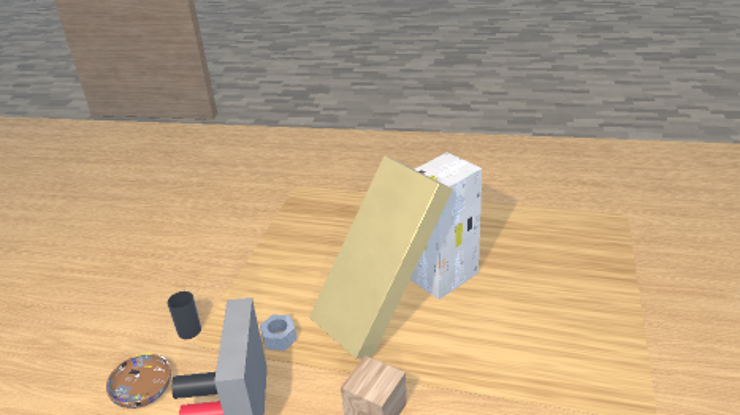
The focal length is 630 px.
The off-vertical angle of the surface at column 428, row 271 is 0°.
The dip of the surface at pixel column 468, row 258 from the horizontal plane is 90°.
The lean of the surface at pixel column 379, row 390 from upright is 89°.
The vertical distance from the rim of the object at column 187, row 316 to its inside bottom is 43 mm.
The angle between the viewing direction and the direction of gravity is 56°.
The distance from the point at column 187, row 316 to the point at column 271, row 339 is 108 mm.
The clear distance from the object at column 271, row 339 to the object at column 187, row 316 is 81 mm.
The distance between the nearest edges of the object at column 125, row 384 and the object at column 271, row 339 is 110 mm.
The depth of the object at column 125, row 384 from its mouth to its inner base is 14 mm.
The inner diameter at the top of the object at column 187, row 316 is 30 mm.
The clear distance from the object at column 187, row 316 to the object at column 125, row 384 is 44 mm.
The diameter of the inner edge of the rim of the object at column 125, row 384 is 68 mm.
